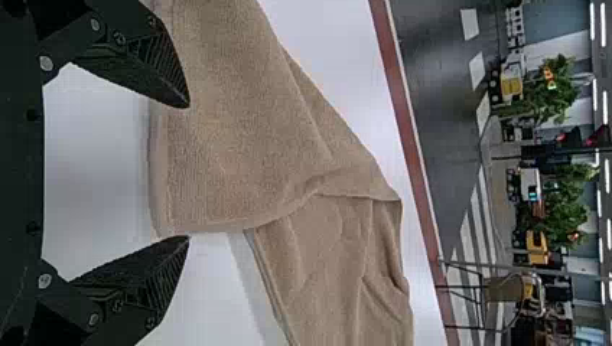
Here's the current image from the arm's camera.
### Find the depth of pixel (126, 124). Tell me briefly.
The distance between the lens and pixel (126, 124) is 21.6 cm.

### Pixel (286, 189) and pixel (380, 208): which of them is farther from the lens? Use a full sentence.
As for pixel (286, 189) and pixel (380, 208), the farther away is pixel (380, 208).

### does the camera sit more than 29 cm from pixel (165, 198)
No.

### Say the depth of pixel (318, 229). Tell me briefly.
By my estimate, pixel (318, 229) is 36.1 cm from the camera.

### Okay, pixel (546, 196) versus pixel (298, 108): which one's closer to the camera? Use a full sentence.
For pixel (546, 196) versus pixel (298, 108), closer to the camera is pixel (298, 108).

